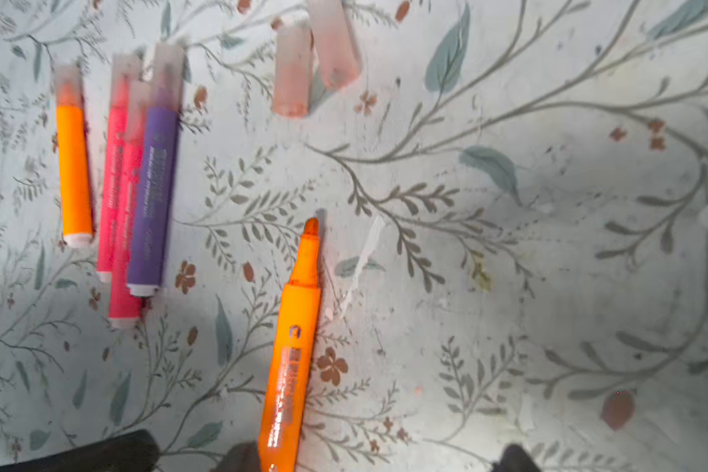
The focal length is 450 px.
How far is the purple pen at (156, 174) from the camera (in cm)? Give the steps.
Physical size ≈ 13.5 cm
Edge pixels: (142, 296), (171, 45)
Apparent size = √((171 − 142)² + (296 − 45)²) = 253 px
Depth = focal length × physical size / apparent size = 450 × 13.5 / 253 = 24.0 cm
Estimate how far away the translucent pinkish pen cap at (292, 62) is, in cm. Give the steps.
Physical size ≈ 4.2 cm
Edge pixels: (290, 117), (295, 23)
Apparent size = √((295 − 290)² + (117 − 23)²) = 94 px
Depth = focal length × physical size / apparent size = 450 × 4.2 / 94 = 20.1 cm
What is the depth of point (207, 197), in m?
0.236
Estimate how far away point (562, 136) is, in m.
0.144
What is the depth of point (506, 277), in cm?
14.8
